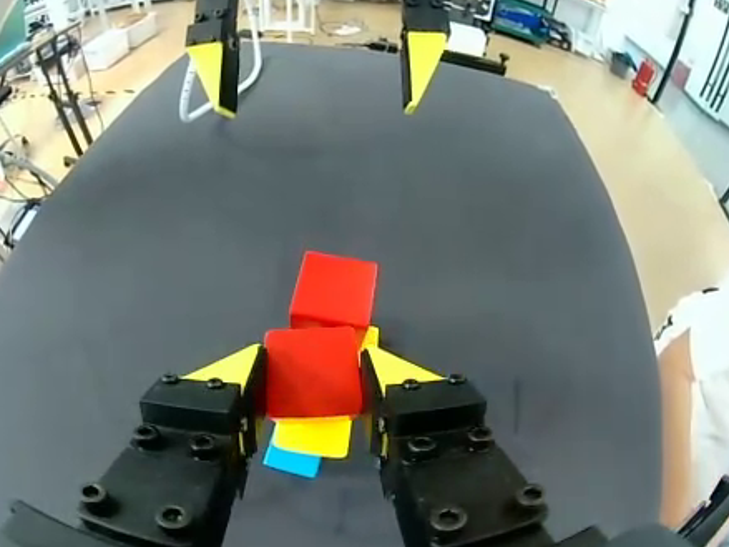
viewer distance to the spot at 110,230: 0.27 m
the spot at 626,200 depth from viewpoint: 1.61 m
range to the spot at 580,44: 2.99 m
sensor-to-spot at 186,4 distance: 2.73 m
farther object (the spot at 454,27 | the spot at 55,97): the spot at 454,27
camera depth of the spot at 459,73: 0.50 m
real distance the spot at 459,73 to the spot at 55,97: 1.57 m
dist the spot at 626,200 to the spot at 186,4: 4.57 m
